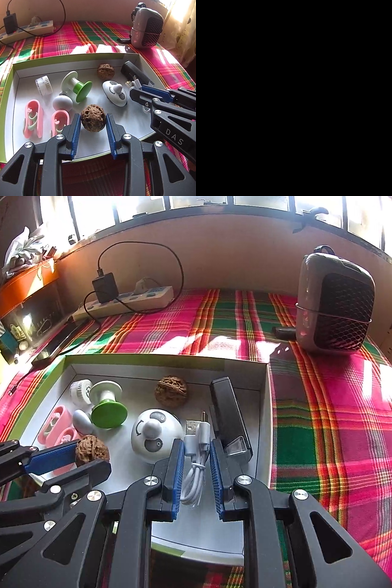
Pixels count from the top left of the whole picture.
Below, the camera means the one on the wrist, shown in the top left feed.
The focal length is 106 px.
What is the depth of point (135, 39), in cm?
26.1
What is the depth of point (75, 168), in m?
0.097
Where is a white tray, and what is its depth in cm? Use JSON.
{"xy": [12, 110], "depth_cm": 11.9}
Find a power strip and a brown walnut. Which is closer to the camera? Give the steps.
Power strip: pixel (24, 32), depth ~ 24.5 cm
Brown walnut: pixel (93, 120), depth ~ 10.7 cm
Depths: 10.7 < 24.5
Closer to the camera: brown walnut
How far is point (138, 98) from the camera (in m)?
0.139
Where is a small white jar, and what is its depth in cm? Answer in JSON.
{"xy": [44, 85], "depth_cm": 13.0}
